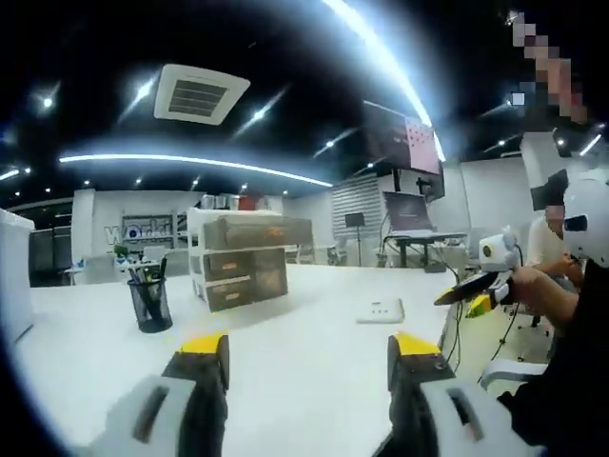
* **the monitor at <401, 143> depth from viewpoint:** 0.906 m.
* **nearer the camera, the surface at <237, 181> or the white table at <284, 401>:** The white table at <284, 401>.
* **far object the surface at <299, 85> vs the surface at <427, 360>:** The surface at <299, 85>.
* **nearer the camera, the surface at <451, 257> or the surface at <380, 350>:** The surface at <380, 350>.
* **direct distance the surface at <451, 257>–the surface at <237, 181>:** 5.144 m.
